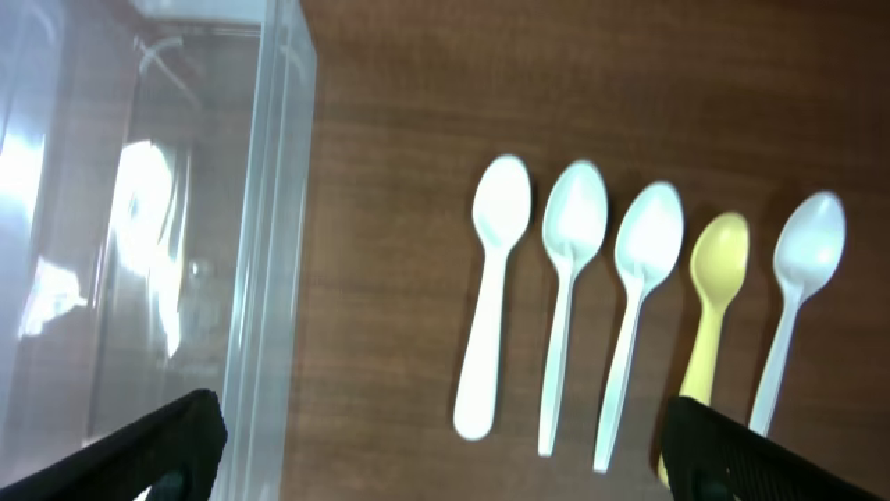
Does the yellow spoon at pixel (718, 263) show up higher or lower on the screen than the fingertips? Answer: The yellow spoon at pixel (718, 263) is higher in the camera image.
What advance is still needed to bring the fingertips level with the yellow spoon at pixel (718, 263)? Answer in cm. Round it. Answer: 16 cm or so.
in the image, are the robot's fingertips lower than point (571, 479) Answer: No.
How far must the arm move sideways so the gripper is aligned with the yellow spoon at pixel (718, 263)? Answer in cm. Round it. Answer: Roughly 16 cm to the right for the yellow spoon at pixel (718, 263).
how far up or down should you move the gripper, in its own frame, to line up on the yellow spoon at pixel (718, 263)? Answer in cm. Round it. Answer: The TCP, moving up or down in the gripper frame to center on the yellow spoon at pixel (718, 263), needs to go 5 cm down.
